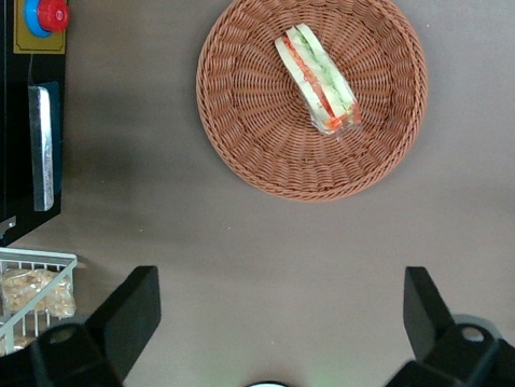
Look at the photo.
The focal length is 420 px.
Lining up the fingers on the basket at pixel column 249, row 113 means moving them 8 centimeters to the left and 2 centimeters up.
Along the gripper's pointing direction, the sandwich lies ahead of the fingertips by 34 centimeters.
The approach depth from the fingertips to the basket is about 43 centimeters.
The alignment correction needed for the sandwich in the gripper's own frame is 1 centimeter to the right and 7 centimeters up.
